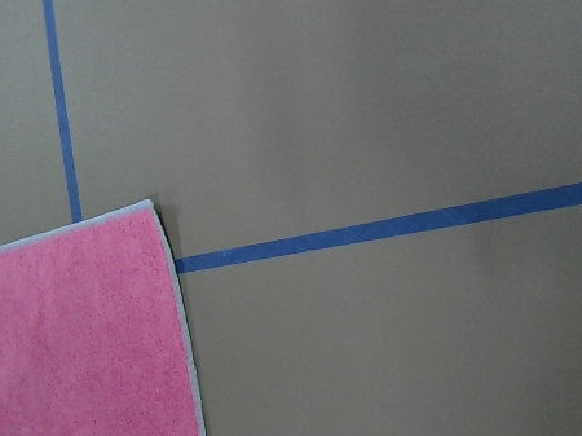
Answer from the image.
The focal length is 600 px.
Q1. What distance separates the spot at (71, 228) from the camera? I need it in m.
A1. 0.444 m

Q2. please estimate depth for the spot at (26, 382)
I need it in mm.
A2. 468 mm

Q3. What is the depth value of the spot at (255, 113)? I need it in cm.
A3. 36.7 cm

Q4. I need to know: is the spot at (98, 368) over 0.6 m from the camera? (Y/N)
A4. N

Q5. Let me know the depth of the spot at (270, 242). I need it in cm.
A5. 36.1 cm

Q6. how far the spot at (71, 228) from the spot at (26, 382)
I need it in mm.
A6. 129 mm

